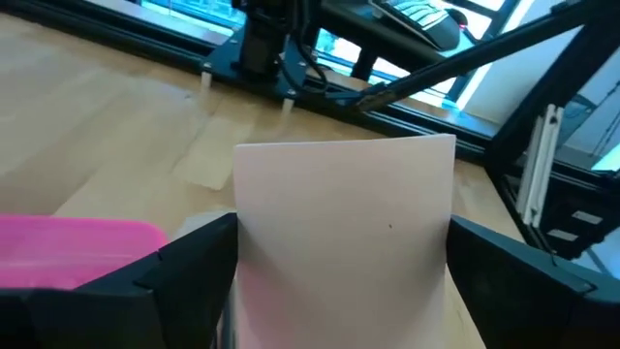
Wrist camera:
Need depth of the point at (x=224, y=259) from the camera.
=> 0.09 m
Need depth of the point at (x=70, y=99) from the camera.
=> 0.30 m
Need depth of the point at (x=172, y=117) from the camera.
=> 0.32 m
